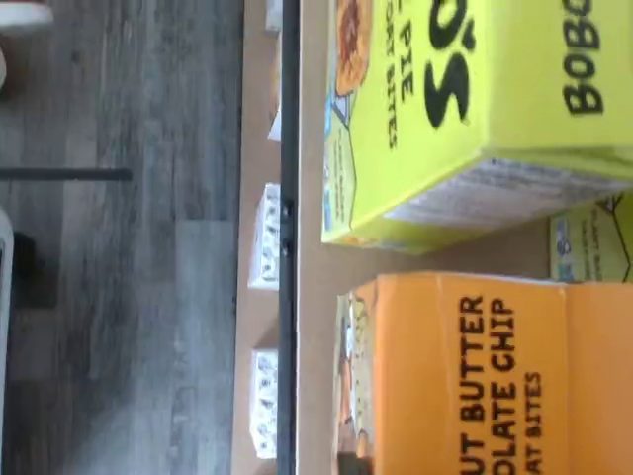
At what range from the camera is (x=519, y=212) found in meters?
0.183

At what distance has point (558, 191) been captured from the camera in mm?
157

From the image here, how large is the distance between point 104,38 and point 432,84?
3.225 feet

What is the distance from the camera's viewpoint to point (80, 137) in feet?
3.198

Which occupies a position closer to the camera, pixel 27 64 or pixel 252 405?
pixel 252 405

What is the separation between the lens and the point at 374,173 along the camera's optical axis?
8.03 inches

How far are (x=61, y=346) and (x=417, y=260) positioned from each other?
793 mm

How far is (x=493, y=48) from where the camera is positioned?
0.443ft

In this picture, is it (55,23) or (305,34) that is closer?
(305,34)

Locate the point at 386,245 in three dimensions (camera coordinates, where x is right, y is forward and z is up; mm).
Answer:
(27, 265, 1)

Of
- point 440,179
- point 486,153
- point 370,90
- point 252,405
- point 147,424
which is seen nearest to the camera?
point 486,153

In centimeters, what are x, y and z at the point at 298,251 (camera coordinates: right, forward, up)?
(-1.3, 28.0, -0.2)

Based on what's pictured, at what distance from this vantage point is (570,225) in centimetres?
27.9

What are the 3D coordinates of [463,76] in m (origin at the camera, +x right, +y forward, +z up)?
(0.033, 0.144, 0.041)

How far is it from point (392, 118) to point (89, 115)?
908 mm

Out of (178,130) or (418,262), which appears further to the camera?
(178,130)

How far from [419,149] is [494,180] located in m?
0.024

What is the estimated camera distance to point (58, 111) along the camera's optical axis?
975mm

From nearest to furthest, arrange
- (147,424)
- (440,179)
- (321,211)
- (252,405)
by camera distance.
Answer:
(440,179)
(321,211)
(252,405)
(147,424)

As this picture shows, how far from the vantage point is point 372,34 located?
209mm

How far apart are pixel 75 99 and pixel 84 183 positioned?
0.142 m

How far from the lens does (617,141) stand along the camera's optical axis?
13.4 centimetres

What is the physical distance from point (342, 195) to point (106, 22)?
0.927 meters
